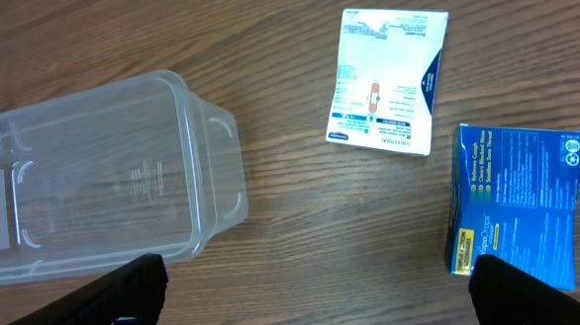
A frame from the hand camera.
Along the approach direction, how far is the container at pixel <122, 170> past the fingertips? 23.4 cm.
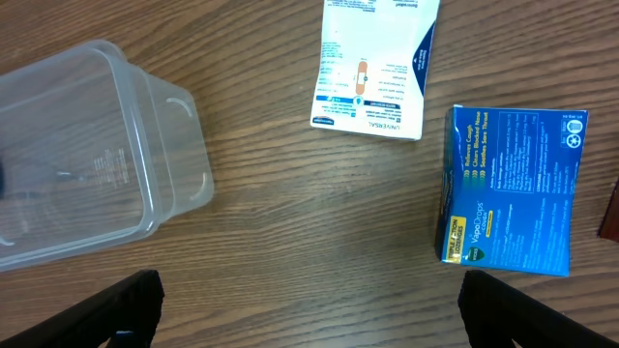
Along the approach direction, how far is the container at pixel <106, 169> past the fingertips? 22.2 cm.
